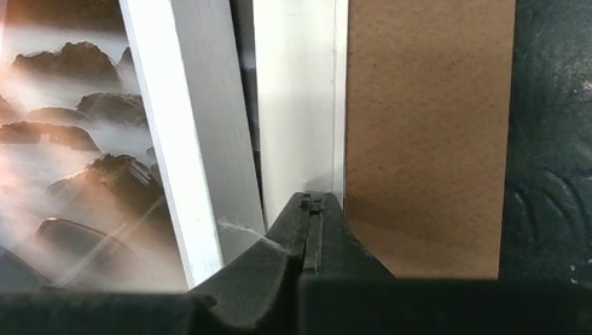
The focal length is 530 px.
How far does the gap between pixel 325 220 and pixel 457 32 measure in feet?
0.18

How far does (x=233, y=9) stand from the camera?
139 millimetres

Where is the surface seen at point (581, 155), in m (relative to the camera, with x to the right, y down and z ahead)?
(0.070, -0.003, 0.123)

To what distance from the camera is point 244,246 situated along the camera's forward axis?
6.38 inches

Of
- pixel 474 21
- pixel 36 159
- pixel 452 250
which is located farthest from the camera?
pixel 36 159

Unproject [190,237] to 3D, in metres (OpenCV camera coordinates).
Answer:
(-0.030, 0.020, 0.155)

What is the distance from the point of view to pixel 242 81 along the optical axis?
14.8cm

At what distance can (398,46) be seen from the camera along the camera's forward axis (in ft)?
0.41

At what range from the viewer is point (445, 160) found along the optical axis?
13.5 centimetres

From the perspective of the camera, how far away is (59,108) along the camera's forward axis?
176 mm

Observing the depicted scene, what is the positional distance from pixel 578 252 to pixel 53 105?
165 millimetres

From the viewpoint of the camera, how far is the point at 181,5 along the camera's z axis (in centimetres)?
12.8

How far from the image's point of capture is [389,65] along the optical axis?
0.13 m

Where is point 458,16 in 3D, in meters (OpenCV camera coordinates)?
(0.038, -0.035, 0.117)

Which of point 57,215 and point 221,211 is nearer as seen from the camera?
point 221,211

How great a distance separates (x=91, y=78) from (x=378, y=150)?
0.301 feet

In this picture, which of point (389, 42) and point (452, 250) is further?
point (452, 250)

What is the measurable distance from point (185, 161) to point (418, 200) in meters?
0.06

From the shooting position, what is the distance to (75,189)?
0.627 feet

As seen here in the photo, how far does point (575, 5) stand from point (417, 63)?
1.47 inches

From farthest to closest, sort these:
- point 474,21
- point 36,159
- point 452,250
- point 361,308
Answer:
point 36,159
point 452,250
point 474,21
point 361,308

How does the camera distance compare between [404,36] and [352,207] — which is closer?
[404,36]
